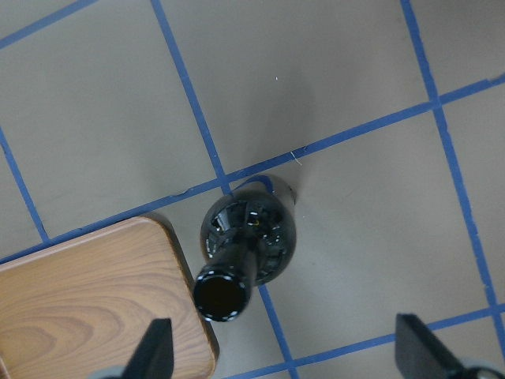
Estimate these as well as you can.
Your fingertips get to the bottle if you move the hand 26 mm to the left, 12 mm up and 83 mm forward.
